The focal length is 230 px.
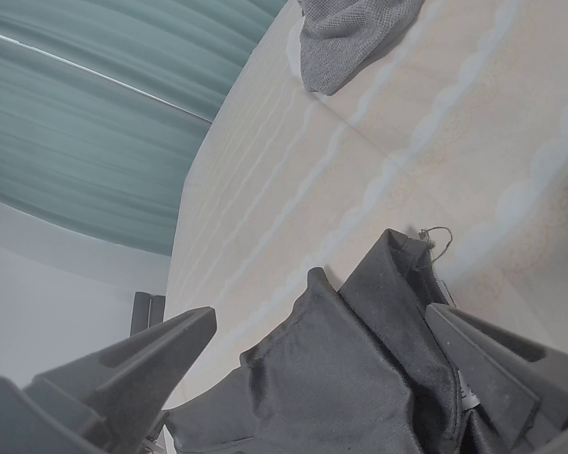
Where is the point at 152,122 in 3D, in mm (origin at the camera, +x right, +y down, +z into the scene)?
(-951, -702, 1433)

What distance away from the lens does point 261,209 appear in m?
0.31

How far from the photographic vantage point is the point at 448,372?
0.09 metres

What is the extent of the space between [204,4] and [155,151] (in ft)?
3.55

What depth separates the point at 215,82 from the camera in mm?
1297

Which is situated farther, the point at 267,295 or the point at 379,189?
the point at 267,295

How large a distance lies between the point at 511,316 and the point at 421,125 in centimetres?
12.9

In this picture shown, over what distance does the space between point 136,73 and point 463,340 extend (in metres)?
1.78

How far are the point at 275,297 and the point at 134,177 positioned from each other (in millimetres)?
2039

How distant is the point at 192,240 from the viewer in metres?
0.67

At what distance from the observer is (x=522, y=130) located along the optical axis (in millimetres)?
76

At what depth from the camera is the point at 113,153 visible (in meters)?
1.56

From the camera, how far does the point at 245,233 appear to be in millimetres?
338

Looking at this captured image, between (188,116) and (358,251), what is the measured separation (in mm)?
1667

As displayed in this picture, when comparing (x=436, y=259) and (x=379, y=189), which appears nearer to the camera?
(x=436, y=259)

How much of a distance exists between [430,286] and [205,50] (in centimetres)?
158.6

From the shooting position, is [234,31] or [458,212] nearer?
[458,212]

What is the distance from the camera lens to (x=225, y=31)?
106.0cm

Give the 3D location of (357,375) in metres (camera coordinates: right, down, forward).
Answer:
(0.045, 0.099, 0.135)

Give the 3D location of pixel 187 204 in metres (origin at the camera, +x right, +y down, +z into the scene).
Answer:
(-0.417, -0.088, 0.972)

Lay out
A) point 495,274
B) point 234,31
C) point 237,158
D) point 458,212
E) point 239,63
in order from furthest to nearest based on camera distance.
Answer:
1. point 239,63
2. point 234,31
3. point 237,158
4. point 458,212
5. point 495,274

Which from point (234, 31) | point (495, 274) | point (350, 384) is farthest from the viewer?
point (234, 31)

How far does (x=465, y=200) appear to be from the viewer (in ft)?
0.33
